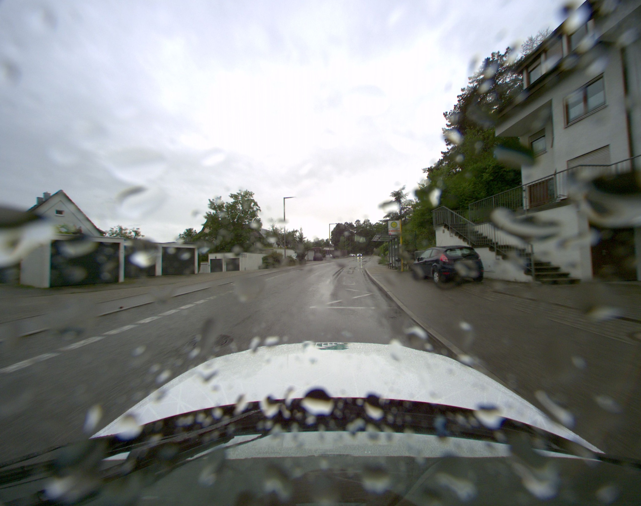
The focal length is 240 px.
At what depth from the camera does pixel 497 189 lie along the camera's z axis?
660 inches

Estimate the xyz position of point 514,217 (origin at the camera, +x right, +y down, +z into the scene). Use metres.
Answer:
(7.65, -1.36, 9.66)

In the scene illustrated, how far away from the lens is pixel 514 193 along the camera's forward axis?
14817 millimetres

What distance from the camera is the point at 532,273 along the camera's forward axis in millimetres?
7614

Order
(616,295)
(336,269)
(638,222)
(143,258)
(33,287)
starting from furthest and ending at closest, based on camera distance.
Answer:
(336,269)
(143,258)
(33,287)
(638,222)
(616,295)

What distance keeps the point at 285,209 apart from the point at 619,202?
82.7 ft

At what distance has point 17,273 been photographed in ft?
46.7

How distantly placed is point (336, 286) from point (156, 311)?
6719 millimetres

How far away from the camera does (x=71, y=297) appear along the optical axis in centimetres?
807

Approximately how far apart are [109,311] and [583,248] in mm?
13640

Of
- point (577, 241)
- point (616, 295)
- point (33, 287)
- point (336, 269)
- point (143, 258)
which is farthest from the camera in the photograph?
point (336, 269)

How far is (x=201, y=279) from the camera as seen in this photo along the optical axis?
1384 cm

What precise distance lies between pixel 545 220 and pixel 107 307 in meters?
14.0

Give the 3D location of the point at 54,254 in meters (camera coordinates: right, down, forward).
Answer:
(-13.14, 0.15, 11.65)

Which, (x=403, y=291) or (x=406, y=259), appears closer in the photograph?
(x=403, y=291)

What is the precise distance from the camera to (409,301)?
6822 mm

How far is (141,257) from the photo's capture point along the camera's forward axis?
55.6 feet

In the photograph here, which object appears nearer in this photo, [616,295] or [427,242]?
[616,295]

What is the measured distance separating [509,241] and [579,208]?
270 centimetres

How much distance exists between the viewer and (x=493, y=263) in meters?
9.35

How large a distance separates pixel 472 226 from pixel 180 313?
11115 mm

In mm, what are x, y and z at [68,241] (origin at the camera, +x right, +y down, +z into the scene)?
(-12881, -520, 12052)

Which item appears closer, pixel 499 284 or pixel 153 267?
pixel 499 284
